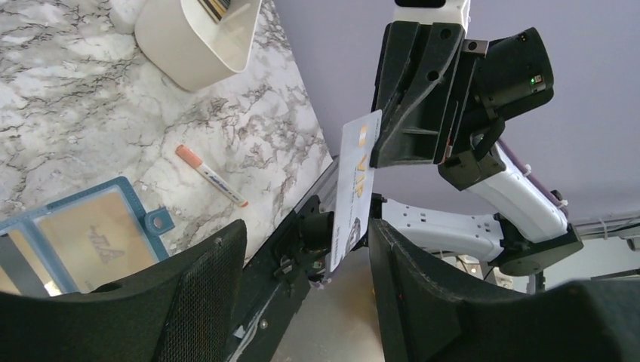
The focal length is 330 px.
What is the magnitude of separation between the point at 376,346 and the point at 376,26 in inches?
28.19

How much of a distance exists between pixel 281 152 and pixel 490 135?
1.146 ft

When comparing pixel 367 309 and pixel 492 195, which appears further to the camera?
pixel 367 309

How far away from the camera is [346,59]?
28.42 inches

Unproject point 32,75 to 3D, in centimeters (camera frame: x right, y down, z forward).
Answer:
(-23.1, -8.7, 25.7)

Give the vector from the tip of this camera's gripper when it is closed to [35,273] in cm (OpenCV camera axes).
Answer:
(-19.3, 4.3, 7.6)

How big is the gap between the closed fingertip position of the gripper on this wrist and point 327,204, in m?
0.558

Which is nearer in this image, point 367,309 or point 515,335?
point 515,335

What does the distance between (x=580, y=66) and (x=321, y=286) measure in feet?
2.047

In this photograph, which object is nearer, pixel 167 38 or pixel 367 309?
pixel 167 38

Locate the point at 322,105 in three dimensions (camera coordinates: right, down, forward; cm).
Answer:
(-0.1, -19.3, 78.7)

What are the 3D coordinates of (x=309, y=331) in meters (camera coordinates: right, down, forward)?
(-0.022, 0.242, 0.540)

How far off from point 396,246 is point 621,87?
2.439 ft

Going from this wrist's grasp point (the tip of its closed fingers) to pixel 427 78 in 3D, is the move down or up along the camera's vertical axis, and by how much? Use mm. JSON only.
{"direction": "up", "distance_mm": 93}

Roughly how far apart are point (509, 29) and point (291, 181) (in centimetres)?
49.2

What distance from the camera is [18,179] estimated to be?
0.236m

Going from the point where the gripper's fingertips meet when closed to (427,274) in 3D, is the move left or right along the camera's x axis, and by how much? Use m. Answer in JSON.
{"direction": "right", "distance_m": 0.034}

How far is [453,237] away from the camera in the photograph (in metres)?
0.494

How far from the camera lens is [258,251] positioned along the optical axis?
1.534 ft

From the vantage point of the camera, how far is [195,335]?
0.084m

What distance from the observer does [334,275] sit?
2.164 ft

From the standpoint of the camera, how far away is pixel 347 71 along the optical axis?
28.89 inches

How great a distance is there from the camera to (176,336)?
7.3 cm

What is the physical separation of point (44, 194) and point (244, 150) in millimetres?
263

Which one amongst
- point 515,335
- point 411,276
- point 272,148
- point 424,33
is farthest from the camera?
point 272,148

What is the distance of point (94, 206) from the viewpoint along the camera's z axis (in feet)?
0.885

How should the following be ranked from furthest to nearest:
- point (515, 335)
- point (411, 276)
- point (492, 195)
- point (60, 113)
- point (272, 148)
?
point (272, 148) > point (492, 195) > point (60, 113) > point (411, 276) > point (515, 335)
